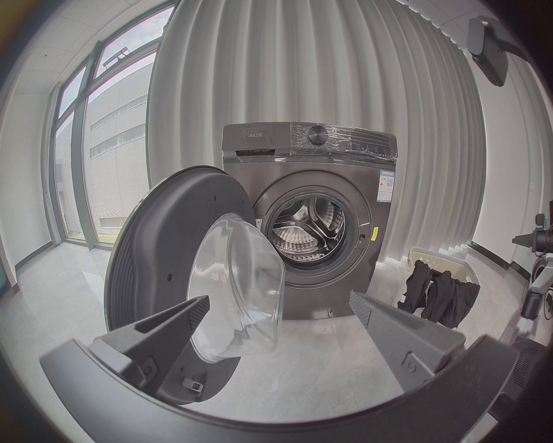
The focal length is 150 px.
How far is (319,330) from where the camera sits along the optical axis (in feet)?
1.969

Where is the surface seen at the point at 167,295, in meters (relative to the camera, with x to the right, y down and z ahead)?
(-0.108, 0.074, 0.119)

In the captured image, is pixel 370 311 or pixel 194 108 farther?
pixel 194 108

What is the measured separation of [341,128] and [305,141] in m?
0.127

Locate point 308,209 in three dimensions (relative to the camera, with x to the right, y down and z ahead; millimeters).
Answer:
(168, -62, 778)

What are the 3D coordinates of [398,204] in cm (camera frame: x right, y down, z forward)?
(88.1, -12.0, 88.9)

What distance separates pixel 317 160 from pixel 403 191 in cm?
98.9

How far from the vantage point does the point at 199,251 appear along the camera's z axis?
179 mm

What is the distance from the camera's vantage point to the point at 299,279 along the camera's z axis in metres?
0.579

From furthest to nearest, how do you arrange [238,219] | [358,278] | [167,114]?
1. [167,114]
2. [358,278]
3. [238,219]

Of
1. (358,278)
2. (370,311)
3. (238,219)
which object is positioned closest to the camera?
(370,311)

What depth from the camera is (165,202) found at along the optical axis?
0.132 metres

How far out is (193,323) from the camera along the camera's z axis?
0.076 metres

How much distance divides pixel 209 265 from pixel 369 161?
20.33 inches

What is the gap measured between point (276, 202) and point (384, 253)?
1080 millimetres

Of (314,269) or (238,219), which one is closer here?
(238,219)

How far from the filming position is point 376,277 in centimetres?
93.1

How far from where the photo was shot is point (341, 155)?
0.412m

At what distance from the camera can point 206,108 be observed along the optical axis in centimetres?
68.4

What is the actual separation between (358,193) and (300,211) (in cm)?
36.5

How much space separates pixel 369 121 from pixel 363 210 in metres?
0.717

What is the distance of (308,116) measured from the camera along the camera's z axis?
2.538 ft

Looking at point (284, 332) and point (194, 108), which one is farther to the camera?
point (194, 108)
